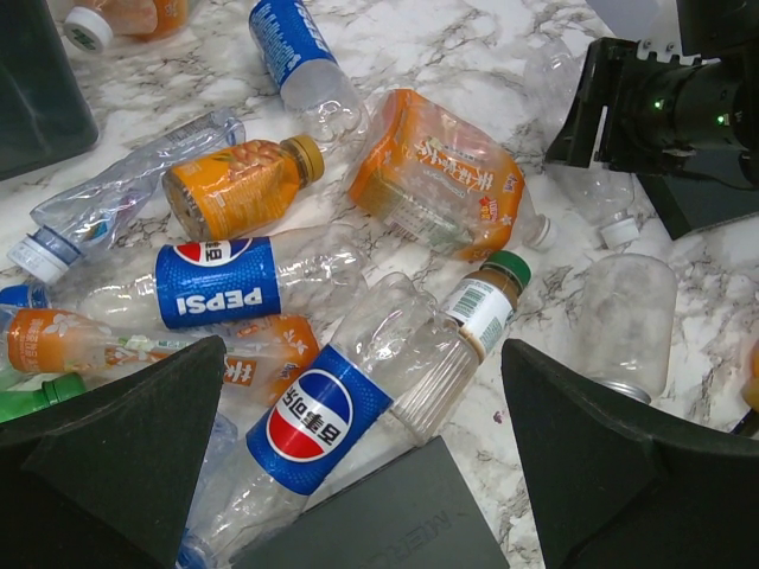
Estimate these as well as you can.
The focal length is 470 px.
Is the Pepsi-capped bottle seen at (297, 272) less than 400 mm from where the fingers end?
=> Yes.
